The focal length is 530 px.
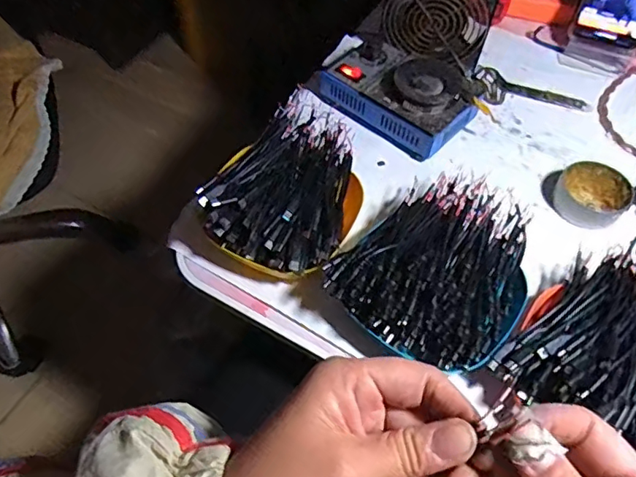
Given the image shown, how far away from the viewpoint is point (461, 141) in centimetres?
58.8

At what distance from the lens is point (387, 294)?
410mm

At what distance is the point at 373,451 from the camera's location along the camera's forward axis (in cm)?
22.9

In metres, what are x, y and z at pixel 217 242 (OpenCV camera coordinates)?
(-0.089, 0.004, 0.467)

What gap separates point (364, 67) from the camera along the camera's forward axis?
59.3 cm

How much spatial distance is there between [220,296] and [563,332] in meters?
0.279

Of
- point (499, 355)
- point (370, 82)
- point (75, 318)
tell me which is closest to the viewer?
point (499, 355)

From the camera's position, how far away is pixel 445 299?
1.350 feet

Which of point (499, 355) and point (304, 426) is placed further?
point (499, 355)

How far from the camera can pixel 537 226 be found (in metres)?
0.525

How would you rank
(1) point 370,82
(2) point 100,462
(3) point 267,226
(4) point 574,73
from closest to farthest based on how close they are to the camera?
(2) point 100,462, (3) point 267,226, (1) point 370,82, (4) point 574,73

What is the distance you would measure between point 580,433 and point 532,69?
53.2cm

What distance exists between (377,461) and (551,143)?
1.525ft

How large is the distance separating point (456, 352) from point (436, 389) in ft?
0.561

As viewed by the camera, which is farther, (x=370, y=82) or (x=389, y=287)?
(x=370, y=82)

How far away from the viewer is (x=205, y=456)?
241mm

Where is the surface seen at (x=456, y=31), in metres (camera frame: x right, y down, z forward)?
(0.154, -0.232, 0.608)

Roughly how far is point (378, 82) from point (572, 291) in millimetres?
284

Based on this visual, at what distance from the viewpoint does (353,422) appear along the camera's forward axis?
24.1 centimetres

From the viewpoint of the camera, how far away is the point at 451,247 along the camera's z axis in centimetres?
44.4

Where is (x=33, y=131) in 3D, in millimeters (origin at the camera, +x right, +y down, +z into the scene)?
(-378, -141, 682)

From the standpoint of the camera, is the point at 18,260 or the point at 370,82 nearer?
the point at 370,82

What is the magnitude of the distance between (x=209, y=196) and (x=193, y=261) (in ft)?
0.228
